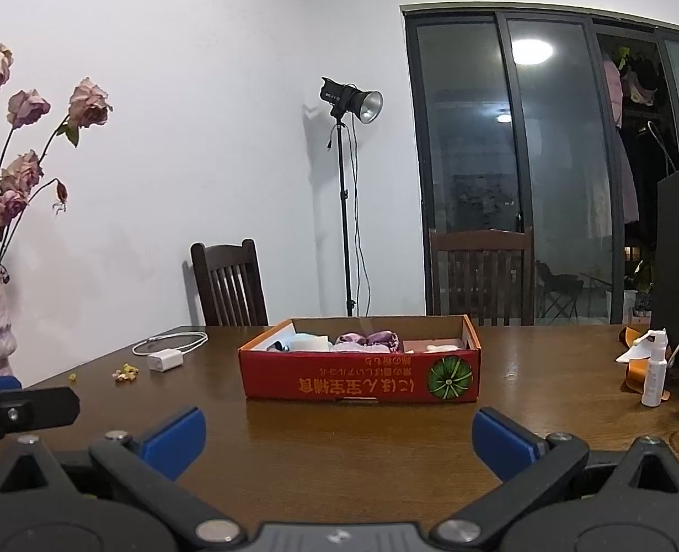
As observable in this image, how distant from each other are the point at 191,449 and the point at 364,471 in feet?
0.908

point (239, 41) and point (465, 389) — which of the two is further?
point (239, 41)

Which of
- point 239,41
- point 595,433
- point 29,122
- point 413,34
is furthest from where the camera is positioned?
point 413,34

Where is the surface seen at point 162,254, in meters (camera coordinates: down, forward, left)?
(-0.066, 1.065, 0.488)

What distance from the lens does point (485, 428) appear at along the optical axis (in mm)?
119

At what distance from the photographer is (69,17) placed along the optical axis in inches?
25.77

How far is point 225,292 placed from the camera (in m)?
1.288

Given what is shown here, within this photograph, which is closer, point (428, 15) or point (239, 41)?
point (239, 41)

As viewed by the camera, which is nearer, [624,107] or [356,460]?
[356,460]

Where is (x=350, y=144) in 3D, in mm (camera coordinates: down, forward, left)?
(-714, 2155, -59)

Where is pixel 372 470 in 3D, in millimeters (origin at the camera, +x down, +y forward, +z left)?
(181, 353, -31)

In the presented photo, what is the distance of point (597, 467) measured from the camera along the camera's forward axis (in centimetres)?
7.1

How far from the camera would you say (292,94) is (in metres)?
2.024

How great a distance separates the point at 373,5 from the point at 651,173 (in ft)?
7.820

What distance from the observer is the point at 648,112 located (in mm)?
2358

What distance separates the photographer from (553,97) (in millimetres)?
1988

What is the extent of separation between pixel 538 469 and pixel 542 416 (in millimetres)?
421

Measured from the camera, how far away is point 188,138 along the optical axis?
3.850 ft

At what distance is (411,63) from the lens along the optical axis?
213.4 centimetres

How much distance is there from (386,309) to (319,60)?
4.973ft

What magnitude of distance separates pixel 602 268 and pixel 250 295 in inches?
76.30

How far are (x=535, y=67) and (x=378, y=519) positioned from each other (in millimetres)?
2493

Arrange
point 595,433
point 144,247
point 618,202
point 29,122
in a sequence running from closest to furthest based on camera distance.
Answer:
point 595,433 < point 29,122 < point 144,247 < point 618,202
